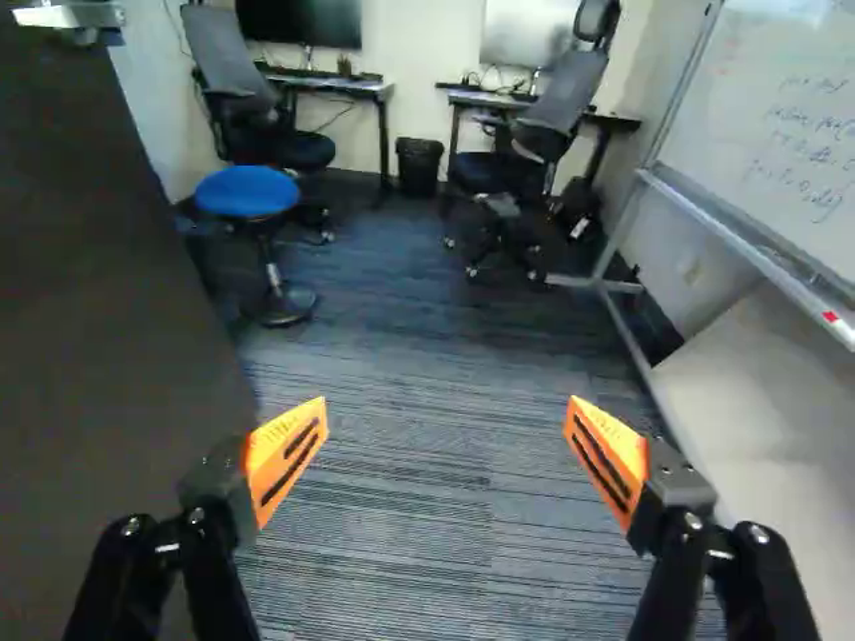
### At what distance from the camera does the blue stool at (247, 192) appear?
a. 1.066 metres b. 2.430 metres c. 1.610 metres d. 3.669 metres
a. 1.066 metres

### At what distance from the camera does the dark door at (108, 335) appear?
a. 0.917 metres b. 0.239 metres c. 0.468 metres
c. 0.468 metres

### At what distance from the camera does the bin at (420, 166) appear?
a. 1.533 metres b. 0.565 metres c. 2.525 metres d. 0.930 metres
c. 2.525 metres

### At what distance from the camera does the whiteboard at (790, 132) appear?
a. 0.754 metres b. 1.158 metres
a. 0.754 metres

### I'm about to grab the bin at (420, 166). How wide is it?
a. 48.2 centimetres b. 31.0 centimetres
b. 31.0 centimetres

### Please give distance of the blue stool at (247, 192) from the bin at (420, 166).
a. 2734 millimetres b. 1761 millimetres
b. 1761 millimetres

